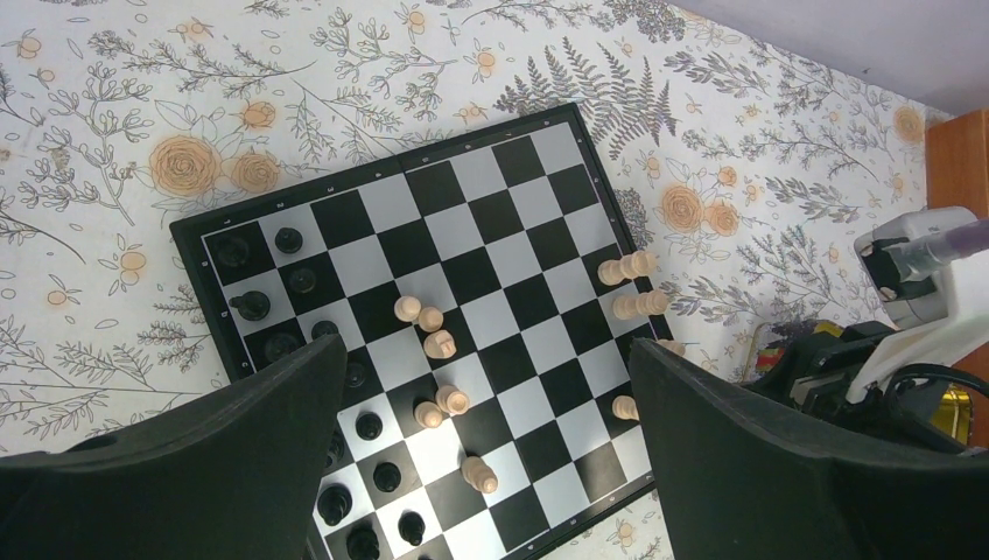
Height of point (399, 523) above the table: 0.7 inches
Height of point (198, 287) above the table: 0.6 inches
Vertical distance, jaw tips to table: 7.6 inches
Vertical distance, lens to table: 13.4 inches
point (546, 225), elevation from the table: 0.7 inches
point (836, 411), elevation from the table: 6.7 inches
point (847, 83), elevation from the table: 0.0 inches
